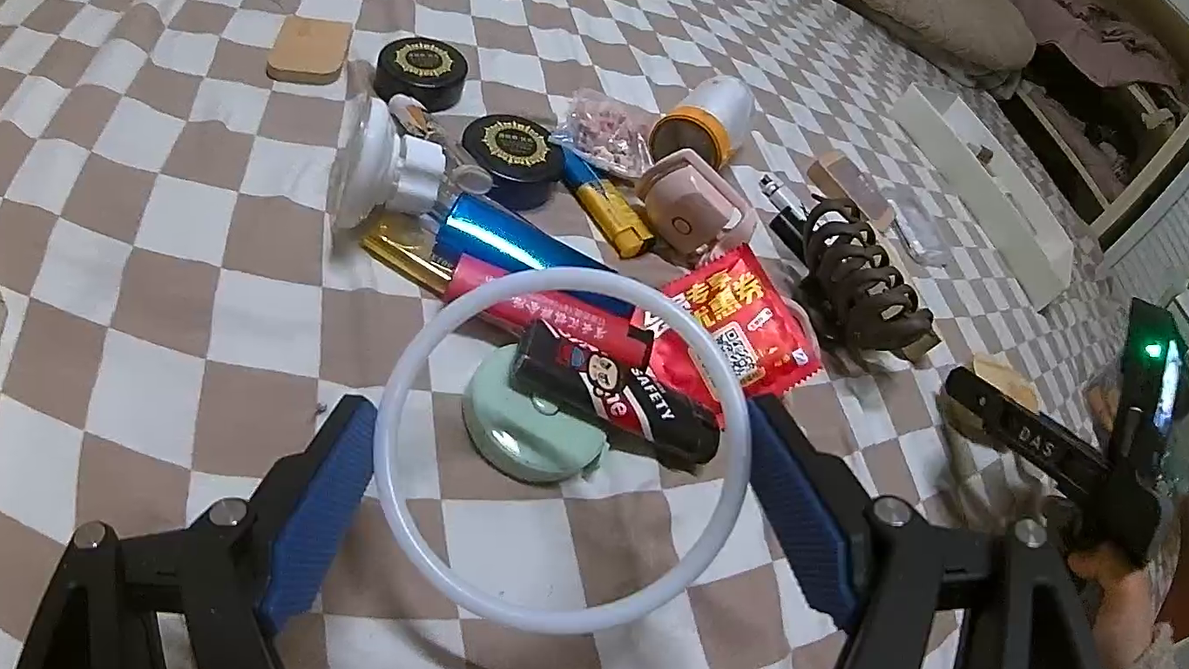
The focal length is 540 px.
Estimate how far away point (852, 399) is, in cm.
23.4
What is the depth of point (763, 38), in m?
0.511
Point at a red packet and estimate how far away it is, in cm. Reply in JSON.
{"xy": [738, 329], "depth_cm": 20.8}
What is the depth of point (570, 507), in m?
0.161
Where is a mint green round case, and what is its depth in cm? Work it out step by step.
Position in the image: (511, 430)
Opposite edges: (472, 374), (576, 478)
Size in pixels = sqrt((576 - 472)**2 + (478 - 374)**2) = 147 px
Physical size ~ 4.7 cm
Depth = focal length * physical size / size in pixels = 540 * 4.7 / 147 = 17.3 cm
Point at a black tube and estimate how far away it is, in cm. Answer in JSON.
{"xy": [620, 404], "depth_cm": 17.1}
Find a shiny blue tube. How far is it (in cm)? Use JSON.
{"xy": [511, 237], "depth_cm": 20.0}
